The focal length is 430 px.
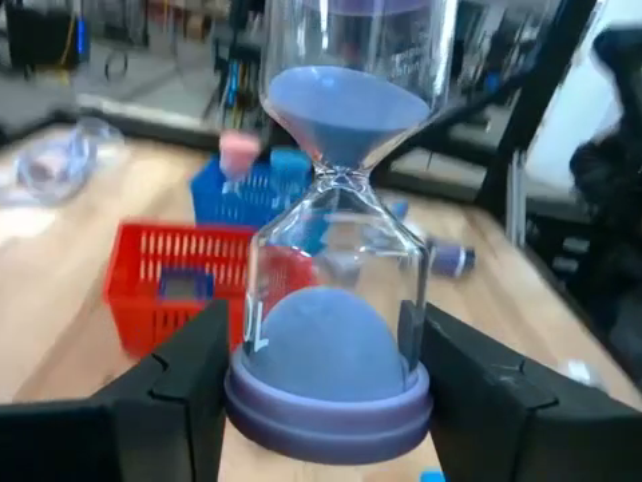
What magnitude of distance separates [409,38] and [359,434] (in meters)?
0.071

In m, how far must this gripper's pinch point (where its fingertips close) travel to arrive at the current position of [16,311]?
0.309

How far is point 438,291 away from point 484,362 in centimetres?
41.9

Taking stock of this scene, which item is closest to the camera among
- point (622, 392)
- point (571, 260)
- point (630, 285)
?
point (622, 392)

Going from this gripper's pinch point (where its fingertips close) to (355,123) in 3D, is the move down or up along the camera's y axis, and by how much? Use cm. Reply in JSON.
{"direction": "up", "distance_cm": 4.2}

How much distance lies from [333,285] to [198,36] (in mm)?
5337

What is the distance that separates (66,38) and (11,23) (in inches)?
15.20

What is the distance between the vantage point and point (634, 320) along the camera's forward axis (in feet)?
3.668

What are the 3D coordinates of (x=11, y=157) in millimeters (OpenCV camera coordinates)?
(-386, -104, 513)

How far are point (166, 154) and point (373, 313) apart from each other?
641mm

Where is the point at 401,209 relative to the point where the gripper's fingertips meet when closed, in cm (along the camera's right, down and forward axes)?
(10.5, -6.3, 48.7)

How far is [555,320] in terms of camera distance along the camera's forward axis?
486 mm

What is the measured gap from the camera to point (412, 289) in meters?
0.083

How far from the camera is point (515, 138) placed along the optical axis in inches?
27.62

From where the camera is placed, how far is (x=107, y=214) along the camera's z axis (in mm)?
462

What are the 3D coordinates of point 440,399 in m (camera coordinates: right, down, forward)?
(0.026, 0.034, 0.094)

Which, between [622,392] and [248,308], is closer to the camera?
[248,308]

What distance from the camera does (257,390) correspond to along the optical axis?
0.078 metres

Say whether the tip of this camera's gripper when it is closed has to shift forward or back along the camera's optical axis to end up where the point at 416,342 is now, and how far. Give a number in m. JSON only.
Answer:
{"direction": "back", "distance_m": 0.025}

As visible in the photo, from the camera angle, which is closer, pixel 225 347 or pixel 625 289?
pixel 225 347

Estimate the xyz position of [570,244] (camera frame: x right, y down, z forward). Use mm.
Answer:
(431, 6, 776)

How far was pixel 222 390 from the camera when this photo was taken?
84 mm

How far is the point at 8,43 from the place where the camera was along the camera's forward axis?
331.7 cm

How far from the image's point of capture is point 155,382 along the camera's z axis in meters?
0.064

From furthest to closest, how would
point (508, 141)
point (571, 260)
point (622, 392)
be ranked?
point (571, 260), point (508, 141), point (622, 392)

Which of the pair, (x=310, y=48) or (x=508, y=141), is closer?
(x=310, y=48)

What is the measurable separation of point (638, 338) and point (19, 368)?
1.294 m
